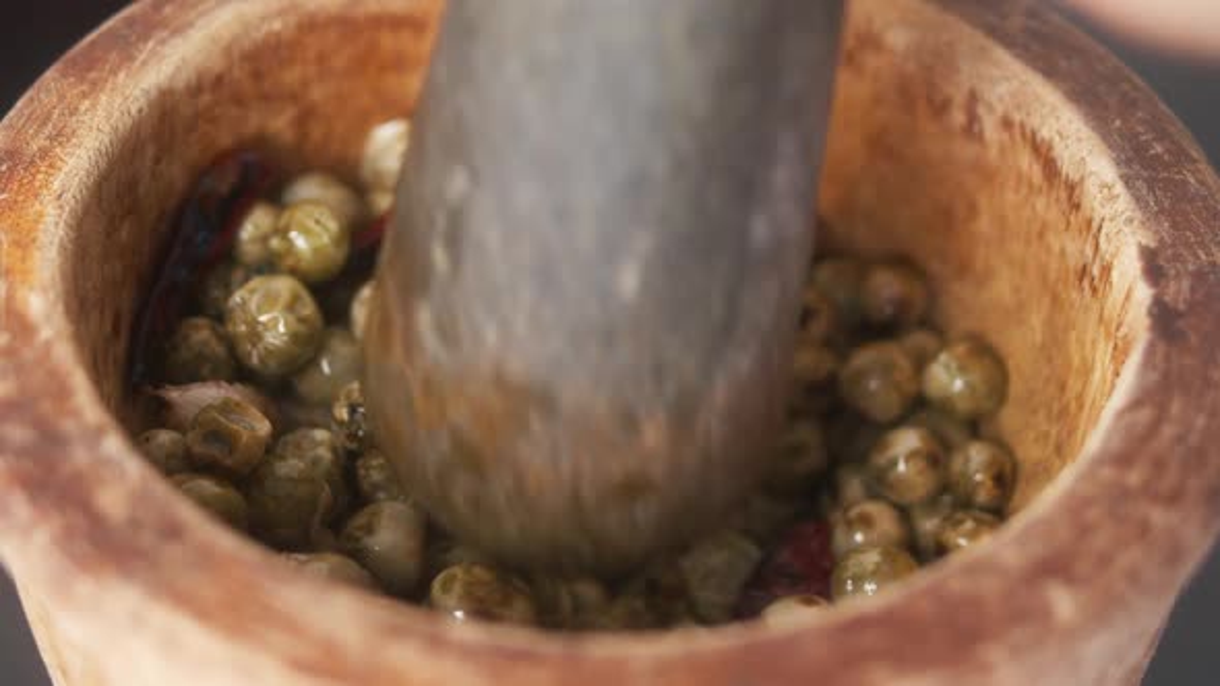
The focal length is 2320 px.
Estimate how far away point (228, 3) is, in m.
0.136
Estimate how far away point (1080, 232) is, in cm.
12.9
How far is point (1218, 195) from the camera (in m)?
0.126
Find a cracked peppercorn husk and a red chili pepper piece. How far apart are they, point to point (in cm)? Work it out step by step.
Cracked peppercorn husk: at (480, 596), depth ≈ 12.2 cm
Red chili pepper piece: at (197, 246), depth ≈ 14.0 cm
Offset in the image plane ≈ 2.6 cm
Depth offset = 14.0 - 12.2 = 1.8 cm
Total distance = √(offset in the image plane² + depth offset²) = √(2.6² + 1.8²) = 3.2 cm
